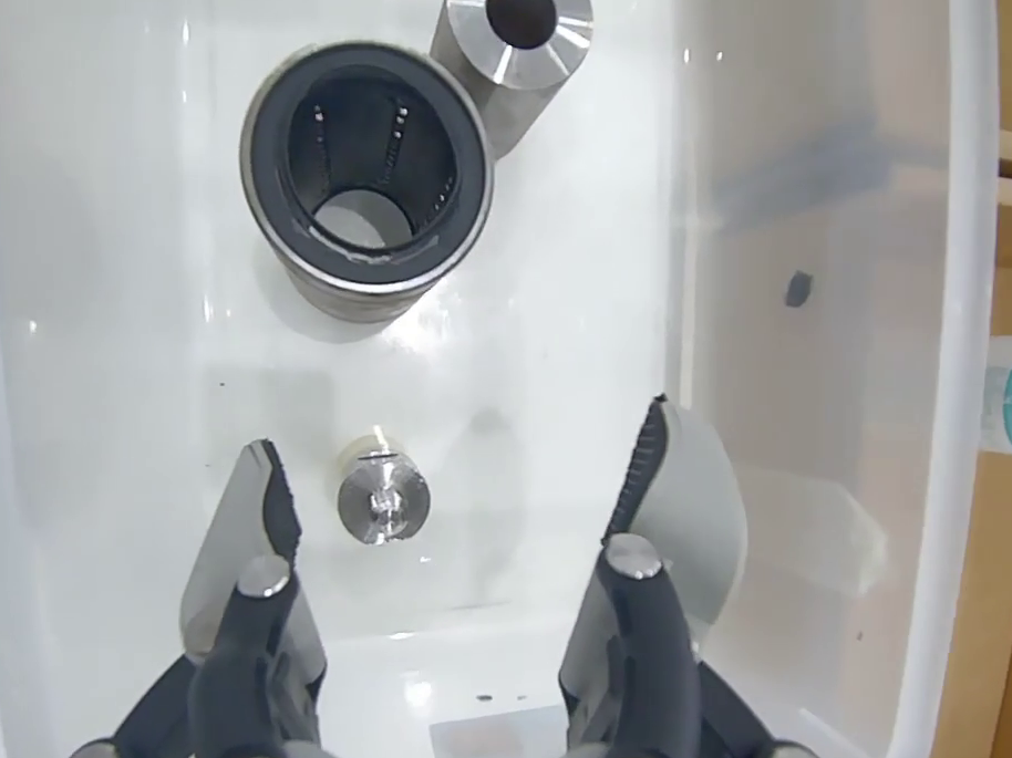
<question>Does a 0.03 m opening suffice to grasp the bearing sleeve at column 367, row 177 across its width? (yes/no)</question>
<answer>no</answer>
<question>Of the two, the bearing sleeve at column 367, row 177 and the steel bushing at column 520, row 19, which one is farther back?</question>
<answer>the bearing sleeve</answer>
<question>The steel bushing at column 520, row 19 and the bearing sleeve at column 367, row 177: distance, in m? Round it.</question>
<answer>0.06 m</answer>
